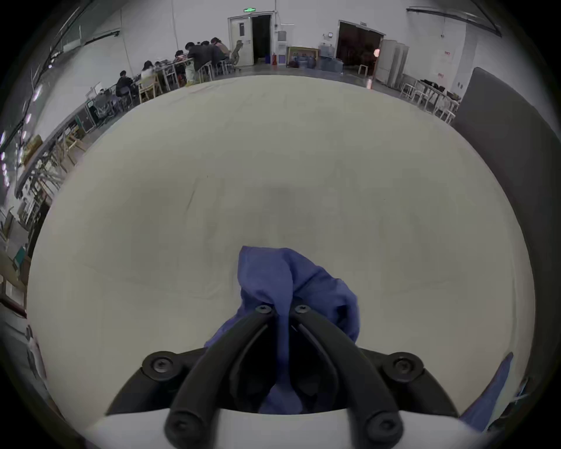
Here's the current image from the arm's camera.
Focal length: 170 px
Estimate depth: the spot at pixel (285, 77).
About 0.480 m.

